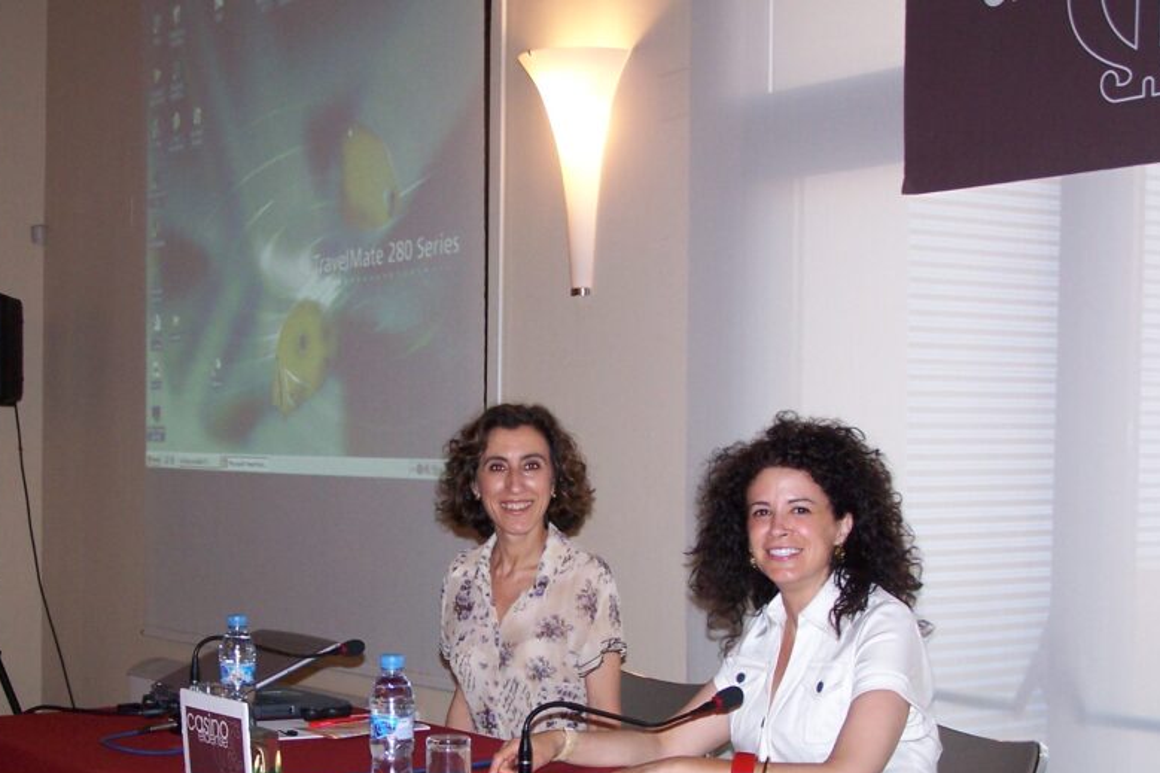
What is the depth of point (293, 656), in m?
3.433
